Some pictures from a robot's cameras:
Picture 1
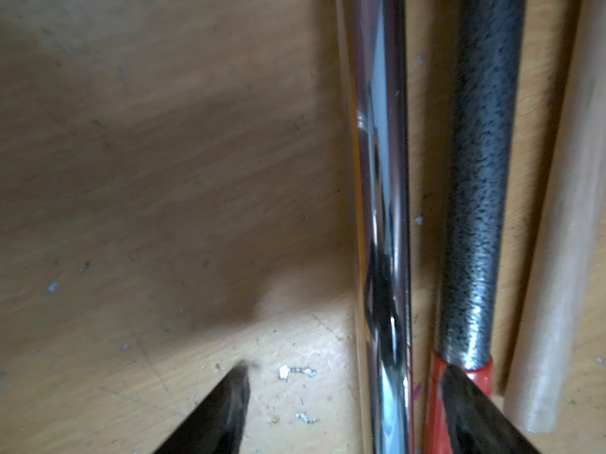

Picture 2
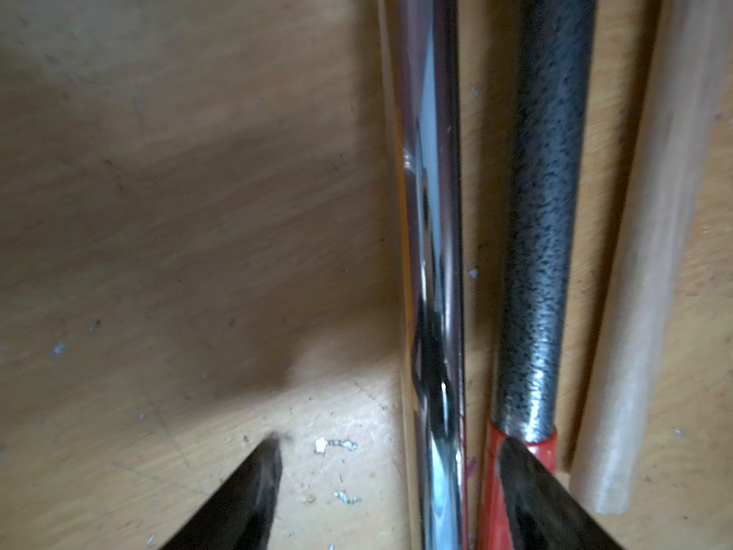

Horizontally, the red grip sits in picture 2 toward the right.
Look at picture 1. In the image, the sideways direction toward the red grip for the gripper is right.
